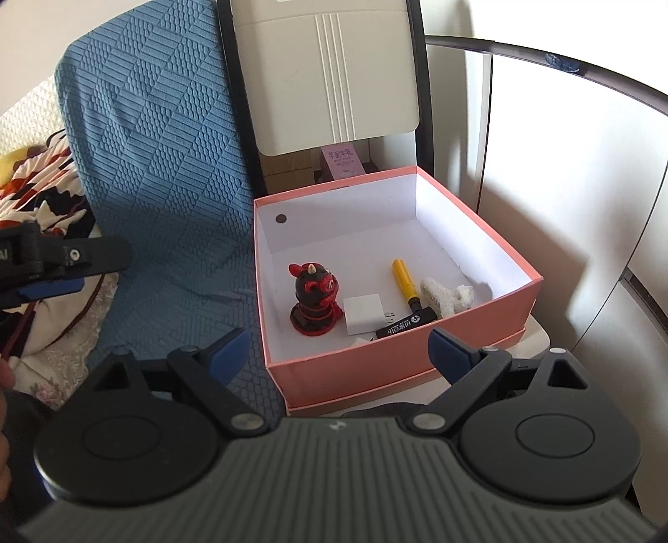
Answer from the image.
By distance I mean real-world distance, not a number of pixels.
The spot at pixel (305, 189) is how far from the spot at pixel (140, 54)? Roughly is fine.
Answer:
37 centimetres
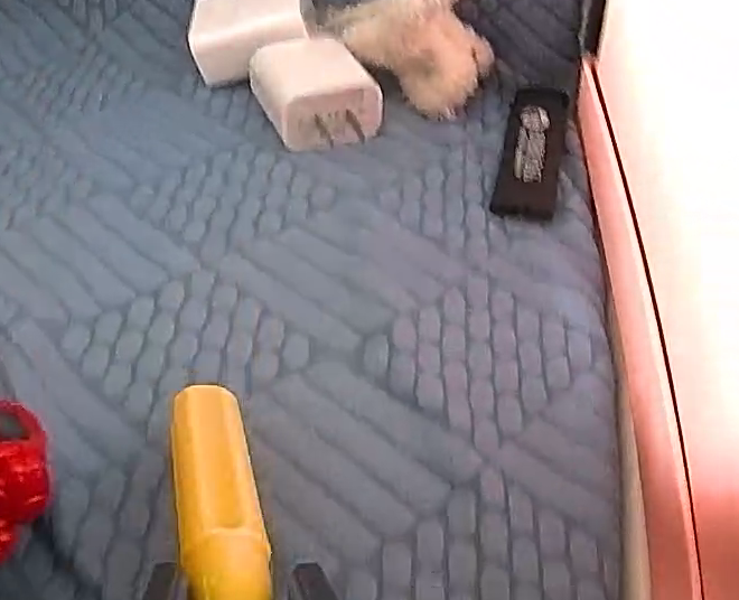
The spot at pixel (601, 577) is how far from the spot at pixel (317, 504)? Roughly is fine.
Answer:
9 centimetres
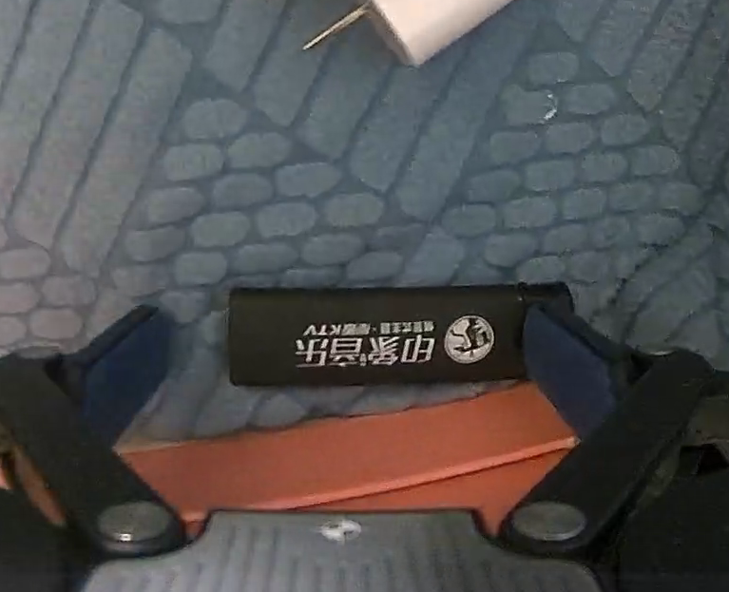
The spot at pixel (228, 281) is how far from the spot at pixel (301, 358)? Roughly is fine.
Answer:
3 centimetres
